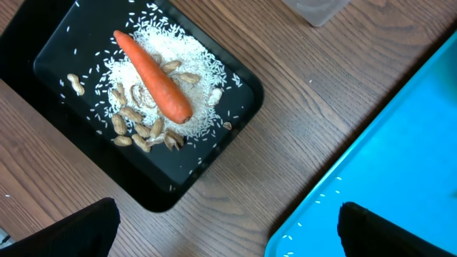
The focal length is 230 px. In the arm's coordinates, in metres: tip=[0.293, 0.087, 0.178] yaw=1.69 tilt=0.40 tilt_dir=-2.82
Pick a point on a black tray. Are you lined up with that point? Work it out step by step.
Black tray: at (38, 60)
Spot straight below the gripper: (241, 148)
Offset right in the image ~ -0.255 m
Offset up in the image ~ 0.107 m
Image right, in the arm's axes = (cos(yaw), sin(yaw)) = (cos(1.69), sin(1.69)) = (-0.119, 0.993)
Image up, in the arm's axes = (-sin(yaw), cos(yaw)) = (-0.993, -0.119)
Move = offset right * image right + offset up * image up = -0.255 * (-0.119, 0.993) + 0.107 * (-0.993, -0.119) = (-0.076, -0.266) m
New position = tip + move = (0.293, 0.087) + (-0.076, -0.266) = (0.217, -0.179) m
Distance to move = sqrt((-0.076)**2 + (-0.266)**2) = 0.277 m
Lined up (within 0.02 m)? 0.277 >= 0.02, so no
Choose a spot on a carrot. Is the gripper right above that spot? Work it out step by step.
Carrot: at (173, 104)
Spot straight below the gripper: (241, 148)
Offset right in the image ~ -0.068 m
Offset up in the image ~ 0.049 m
Image right, in the arm's axes = (cos(yaw), sin(yaw)) = (cos(1.69), sin(1.69)) = (-0.119, 0.993)
Image up, in the arm's axes = (-sin(yaw), cos(yaw)) = (-0.993, -0.119)
Move = offset right * image right + offset up * image up = -0.068 * (-0.119, 0.993) + 0.049 * (-0.993, -0.119) = (-0.041, -0.073) m
New position = tip + move = (0.293, 0.087) + (-0.041, -0.073) = (0.252, 0.014) m
Distance to move = sqrt((-0.041)**2 + (-0.073)**2) = 0.084 m
Lined up (within 0.02 m)? 0.084 >= 0.02, so no
